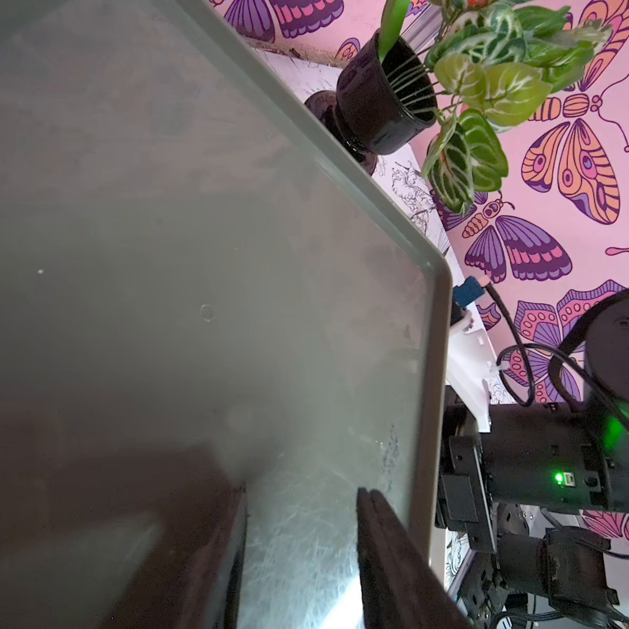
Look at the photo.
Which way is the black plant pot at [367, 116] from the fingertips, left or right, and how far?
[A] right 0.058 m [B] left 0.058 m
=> [A] right 0.058 m
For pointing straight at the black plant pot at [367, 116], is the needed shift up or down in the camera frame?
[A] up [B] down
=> [A] up
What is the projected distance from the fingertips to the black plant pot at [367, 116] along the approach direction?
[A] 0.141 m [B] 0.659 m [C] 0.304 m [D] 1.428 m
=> [C] 0.304 m
